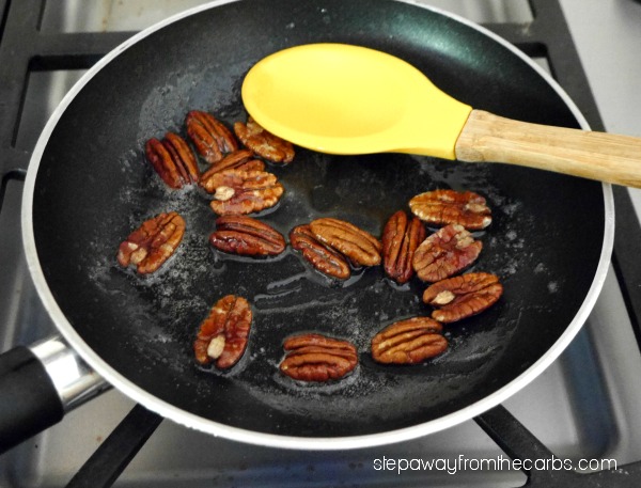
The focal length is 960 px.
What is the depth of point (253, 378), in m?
0.334
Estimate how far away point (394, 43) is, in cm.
40.8
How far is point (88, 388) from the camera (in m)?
0.304
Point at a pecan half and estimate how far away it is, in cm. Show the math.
Position in the image: (452, 208)
Edges: (409, 203), (490, 214)
Apparent size = √((490 - 409)² + (214 - 203)²) = 82 px
True size ≈ 3.2 cm
Distance from the camera = focal length · true size / apparent size = 960 · 3.2 / 82 = 37.5 cm
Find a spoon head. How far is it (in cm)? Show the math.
Position in the image: (353, 101)
Edges: (244, 82), (464, 123)
Apparent size = √((464 - 244)² + (123 - 82)²) = 224 px
True size ≈ 8.9 cm
Distance from the camera = focal length · true size / apparent size = 960 · 8.9 / 224 = 38.1 cm
